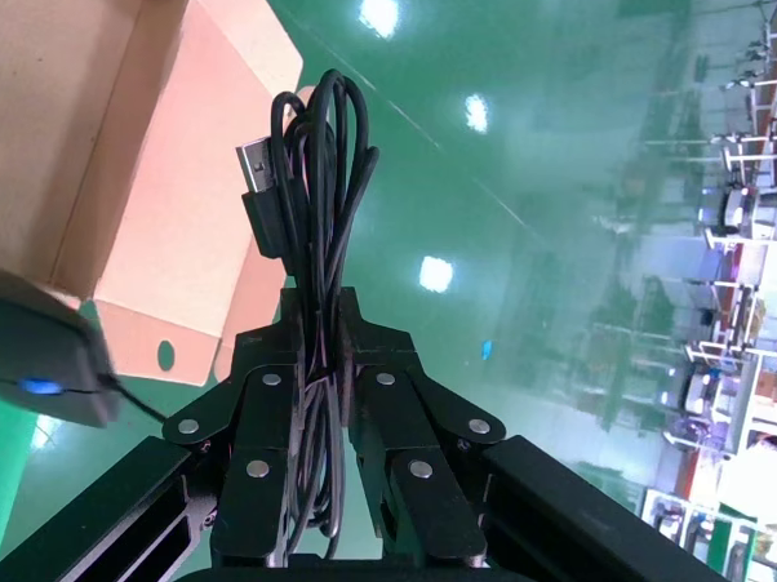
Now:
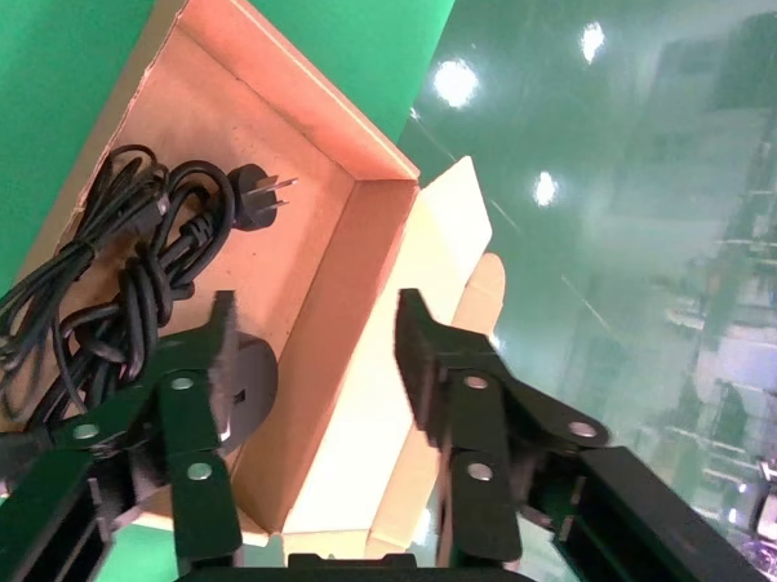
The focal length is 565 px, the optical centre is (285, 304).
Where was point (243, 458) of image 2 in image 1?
[64, 255]
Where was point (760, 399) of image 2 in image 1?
[682, 289]
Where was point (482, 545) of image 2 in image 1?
on the gripper
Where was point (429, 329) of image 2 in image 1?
on the gripper
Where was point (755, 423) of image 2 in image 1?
[679, 312]
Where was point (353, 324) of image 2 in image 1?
[142, 122]
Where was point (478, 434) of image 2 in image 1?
on the gripper
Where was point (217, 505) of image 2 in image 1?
on the gripper
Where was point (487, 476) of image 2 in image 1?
on the gripper
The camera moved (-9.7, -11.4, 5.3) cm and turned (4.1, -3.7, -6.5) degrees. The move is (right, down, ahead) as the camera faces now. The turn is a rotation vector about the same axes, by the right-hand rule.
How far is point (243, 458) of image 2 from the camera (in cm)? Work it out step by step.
In image 1: (64, 255)
Lens distortion: small
Corrected for the turn = (64, 255) rotated by (-4.1, 3.7, 6.5) degrees = (110, 274)
Parallax in y = 274 - 458 = -184 px
Pixels from centre = 274 - 304 = -30 px
Depth = (focal length · move down - pixels from centre · move ahead) / parallax = (565 · (-11.4) - (-30) · 5.3) / (-184) = (-6441 - (-159)) / (-184) = -6282 / (-184) = 34.1 cm
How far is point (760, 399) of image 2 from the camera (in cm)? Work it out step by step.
In image 1: (682, 289)
Lens distortion: small
Corrected for the turn = (682, 289) rotated by (-4.1, 3.7, 6.5) degrees = (737, 379)
Parallax in x = 737 - 760 = -23 px
Pixels from centre = 737 - 285 = 452 px
Depth = (focal length · move right - pixels from centre · move ahead) / parallax = (565 · (-9.7) - 452 · 5.3) / (-23) = (-5480.5 - 2395.6) / (-23) = -7876.1 / (-23) = 342.4 cm
